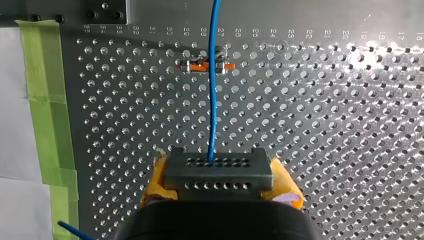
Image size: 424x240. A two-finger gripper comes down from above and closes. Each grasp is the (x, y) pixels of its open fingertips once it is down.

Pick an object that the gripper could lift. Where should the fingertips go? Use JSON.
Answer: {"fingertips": [[197, 55], [244, 79]]}

